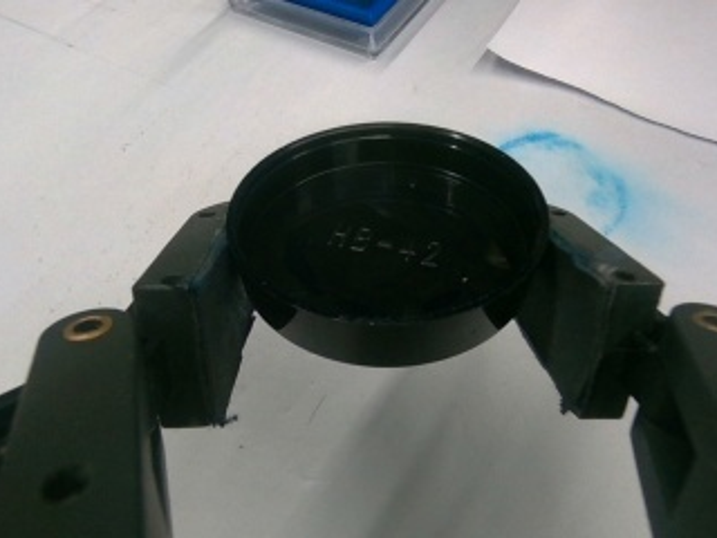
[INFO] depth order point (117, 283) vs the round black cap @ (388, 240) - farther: point (117, 283)
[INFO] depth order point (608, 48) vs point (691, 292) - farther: point (608, 48)
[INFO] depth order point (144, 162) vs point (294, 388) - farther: point (144, 162)
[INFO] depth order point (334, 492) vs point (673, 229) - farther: point (673, 229)
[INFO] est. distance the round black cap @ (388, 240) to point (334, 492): 68 millimetres
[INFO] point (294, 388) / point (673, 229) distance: 126 millimetres
